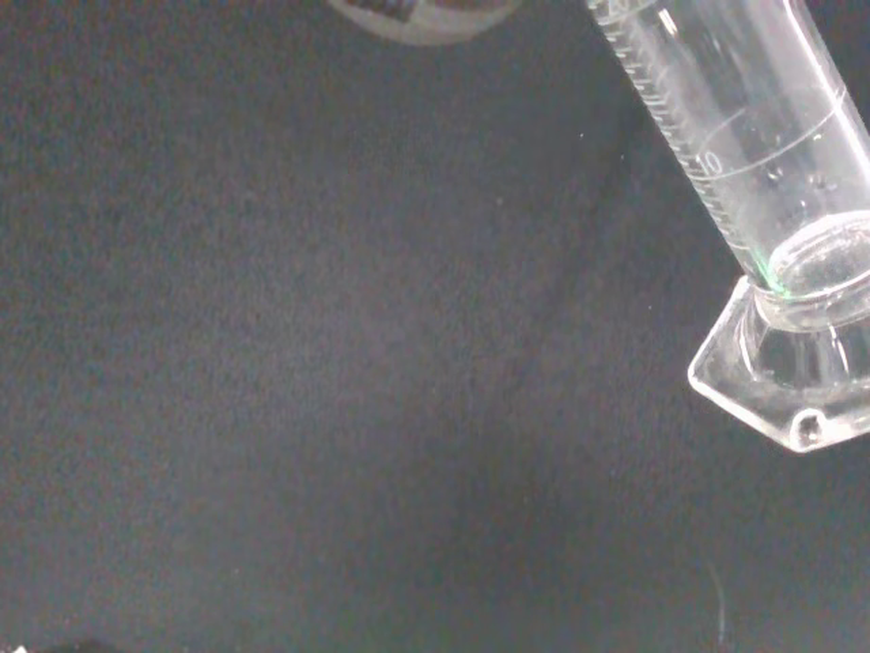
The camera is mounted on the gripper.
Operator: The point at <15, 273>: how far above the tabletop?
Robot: 0.0 cm
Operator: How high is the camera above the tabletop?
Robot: 28.6 cm
